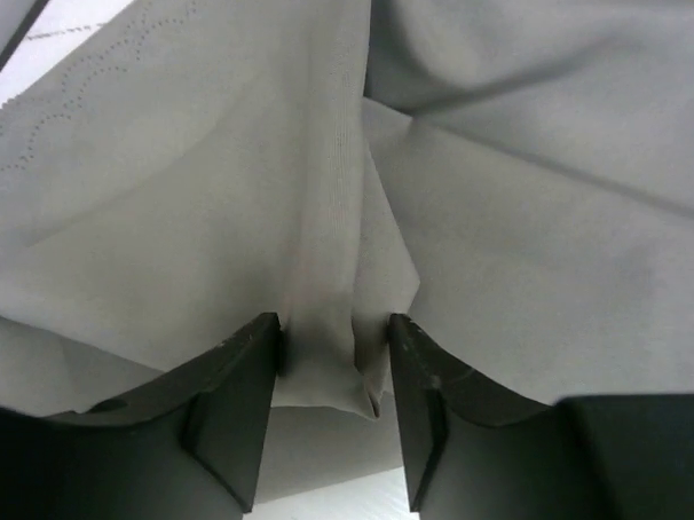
(1) Distance, the spot at 401,275 to the spot at 506,217?
A. 0.4 inches
B. 0.8 inches
C. 1.7 inches
D. 0.2 inches
Solution: C.
(2) How much farther off is the spot at 401,275 than the spot at 451,400?
A. 3.1 inches
B. 1.4 inches
Solution: A.
(3) The spot at 269,486 or the spot at 506,217, which one's closer?
A. the spot at 269,486
B. the spot at 506,217
Solution: B.
